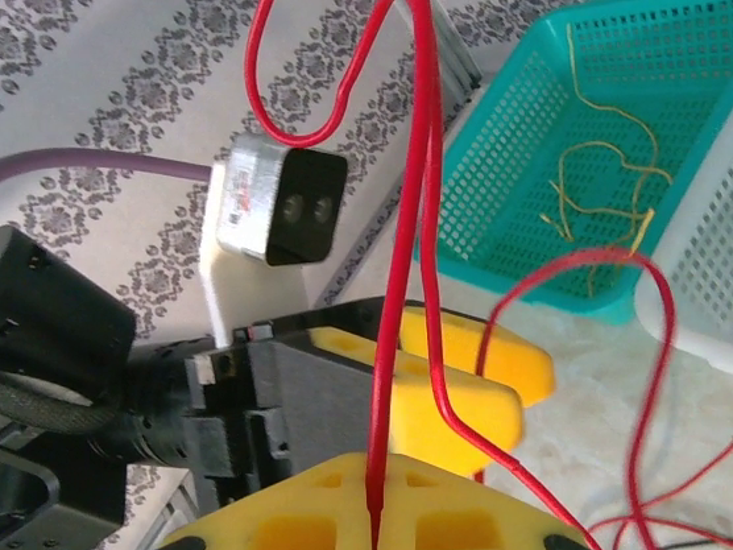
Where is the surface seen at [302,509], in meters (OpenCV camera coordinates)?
(-0.009, 0.032, 0.070)

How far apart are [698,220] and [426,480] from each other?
0.38 meters

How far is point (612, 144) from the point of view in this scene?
577mm

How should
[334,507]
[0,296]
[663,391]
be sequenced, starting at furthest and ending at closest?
[663,391] → [0,296] → [334,507]

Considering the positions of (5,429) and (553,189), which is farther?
(553,189)

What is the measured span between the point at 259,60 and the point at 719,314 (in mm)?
577

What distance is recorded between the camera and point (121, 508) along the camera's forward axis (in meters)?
0.23

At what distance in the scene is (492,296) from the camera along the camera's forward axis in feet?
1.89

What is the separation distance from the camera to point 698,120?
0.53 meters

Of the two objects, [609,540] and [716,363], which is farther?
[609,540]

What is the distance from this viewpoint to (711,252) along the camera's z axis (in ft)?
1.26

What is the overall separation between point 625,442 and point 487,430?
1.143 feet

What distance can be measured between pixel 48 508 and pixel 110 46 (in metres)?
0.52

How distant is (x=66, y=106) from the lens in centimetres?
55.2

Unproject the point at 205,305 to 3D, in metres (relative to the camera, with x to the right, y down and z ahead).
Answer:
(-0.219, 0.041, 0.701)

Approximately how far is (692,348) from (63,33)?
0.63 m

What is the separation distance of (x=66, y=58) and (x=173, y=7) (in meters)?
0.13

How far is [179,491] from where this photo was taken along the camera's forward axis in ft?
2.40

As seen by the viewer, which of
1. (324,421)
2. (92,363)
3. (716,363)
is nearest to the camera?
(324,421)

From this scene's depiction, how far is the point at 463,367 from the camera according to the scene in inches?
7.40

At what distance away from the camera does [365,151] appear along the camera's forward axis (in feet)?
2.62

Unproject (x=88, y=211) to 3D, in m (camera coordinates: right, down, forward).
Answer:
(-0.317, -0.072, 0.590)

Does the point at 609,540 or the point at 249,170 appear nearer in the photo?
the point at 249,170
